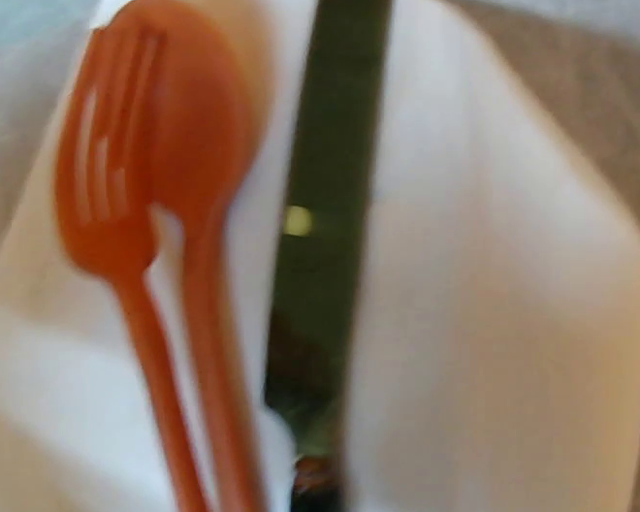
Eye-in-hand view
Operator: How much distance separates the camera from the orange fork at (105, 161) (m)?
Robot: Approx. 0.119 meters.
Operator: How much distance separates the camera from the reddish-brown spoon at (207, 94) (m)?
Robot: Approx. 0.118 meters.
Operator: How much distance separates the camera from point (121, 149) (m)?
Robot: Approx. 0.119 meters.
Operator: How much distance separates the camera from the knife at (331, 161) (m)?
Robot: Approx. 0.110 meters.
Operator: How much distance separates the camera from the white paper napkin at (508, 260) (m)?
Robot: Approx. 0.098 meters.
